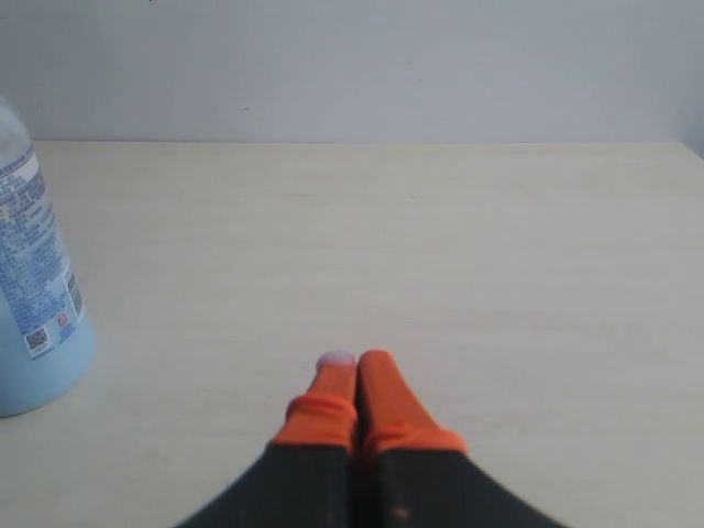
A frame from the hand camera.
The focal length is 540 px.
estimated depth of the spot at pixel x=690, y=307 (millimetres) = 420
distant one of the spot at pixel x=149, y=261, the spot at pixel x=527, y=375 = spot at pixel x=149, y=261
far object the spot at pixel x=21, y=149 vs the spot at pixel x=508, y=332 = spot at pixel x=508, y=332
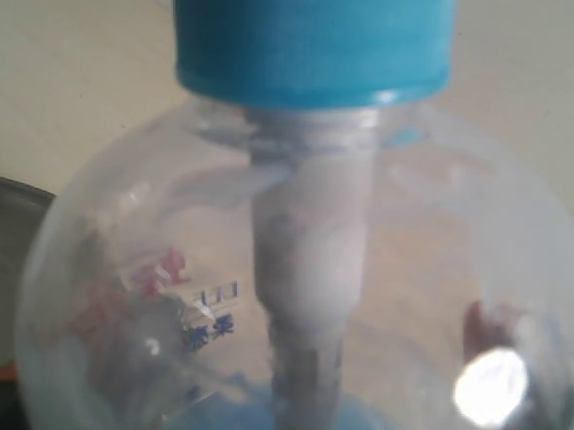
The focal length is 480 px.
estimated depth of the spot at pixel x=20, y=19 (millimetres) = 428
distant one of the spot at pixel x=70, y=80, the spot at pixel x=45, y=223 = spot at pixel x=70, y=80
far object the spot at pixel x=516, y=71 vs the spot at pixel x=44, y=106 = spot at pixel x=516, y=71
